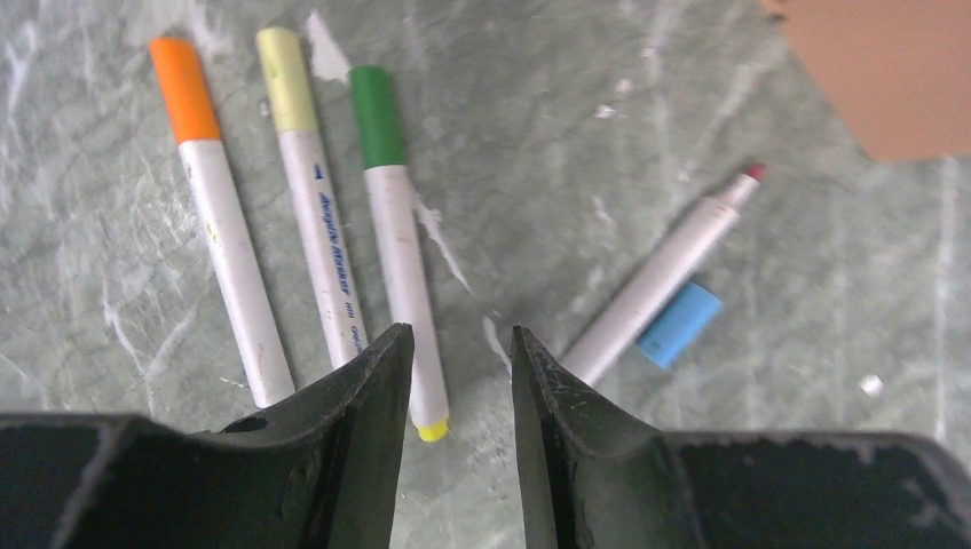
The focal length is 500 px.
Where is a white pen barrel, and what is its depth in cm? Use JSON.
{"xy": [204, 154], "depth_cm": 15.0}
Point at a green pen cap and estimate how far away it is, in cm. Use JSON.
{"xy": [372, 94], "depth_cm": 15.0}
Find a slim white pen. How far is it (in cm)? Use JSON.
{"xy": [676, 257], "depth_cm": 16.6}
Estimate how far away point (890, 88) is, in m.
0.147
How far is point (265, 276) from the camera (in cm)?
16.5
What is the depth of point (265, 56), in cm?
14.6
